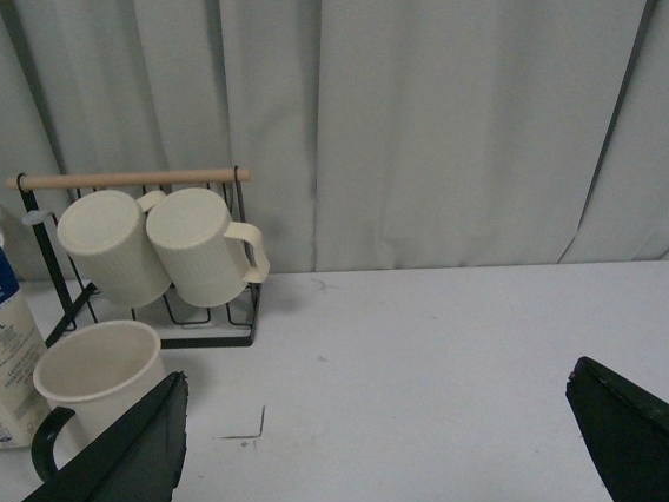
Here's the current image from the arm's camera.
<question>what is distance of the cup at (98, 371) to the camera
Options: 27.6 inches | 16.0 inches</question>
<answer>16.0 inches</answer>
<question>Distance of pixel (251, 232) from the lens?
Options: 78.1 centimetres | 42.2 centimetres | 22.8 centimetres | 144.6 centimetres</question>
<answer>42.2 centimetres</answer>
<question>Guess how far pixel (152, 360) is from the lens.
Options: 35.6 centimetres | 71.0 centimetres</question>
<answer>35.6 centimetres</answer>
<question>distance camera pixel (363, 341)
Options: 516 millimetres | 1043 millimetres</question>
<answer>516 millimetres</answer>
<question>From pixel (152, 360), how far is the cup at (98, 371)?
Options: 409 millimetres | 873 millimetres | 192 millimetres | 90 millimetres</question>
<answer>90 millimetres</answer>
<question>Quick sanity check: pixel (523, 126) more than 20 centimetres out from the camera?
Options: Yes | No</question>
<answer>Yes</answer>
